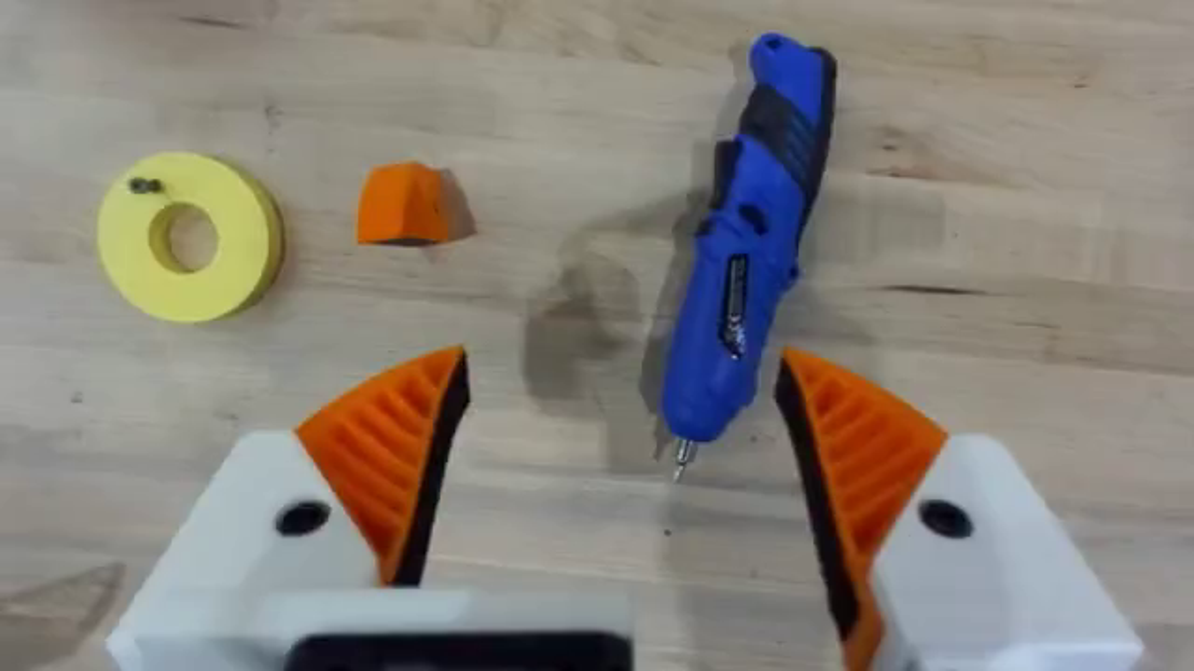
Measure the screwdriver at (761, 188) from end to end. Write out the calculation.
Real span: about 21.9 cm
Opposite edges: (695, 457), (798, 43)
Span in pixels = sqrt((798 - 695)^2 + (457 - 43)^2) = 427 px
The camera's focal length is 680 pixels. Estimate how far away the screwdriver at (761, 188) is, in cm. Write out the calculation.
Depth = focal length * real span / span in pixels = 680 * 21.9 / 427 = 34.9 cm
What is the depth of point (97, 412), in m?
0.378
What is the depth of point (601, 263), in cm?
36.9
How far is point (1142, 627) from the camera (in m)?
0.388
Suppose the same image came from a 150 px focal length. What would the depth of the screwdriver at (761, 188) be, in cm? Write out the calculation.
Depth = focal length * real span / span in pixels = 150 * 21.9 / 427 = 7.7 cm
